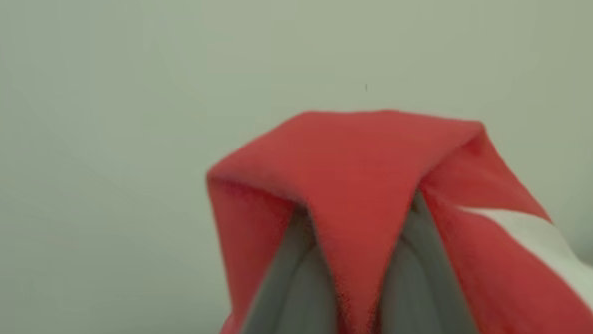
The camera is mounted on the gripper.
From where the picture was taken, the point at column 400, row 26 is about 48.8 cm away.
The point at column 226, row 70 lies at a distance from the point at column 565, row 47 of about 37.5 cm.
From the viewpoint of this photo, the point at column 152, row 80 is 47.4 cm away.
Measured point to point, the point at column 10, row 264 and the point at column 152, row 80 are 24.7 cm apart.
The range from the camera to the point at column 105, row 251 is 55.4 cm.
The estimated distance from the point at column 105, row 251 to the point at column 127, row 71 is 20.3 cm.
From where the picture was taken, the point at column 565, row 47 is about 52.8 cm away.
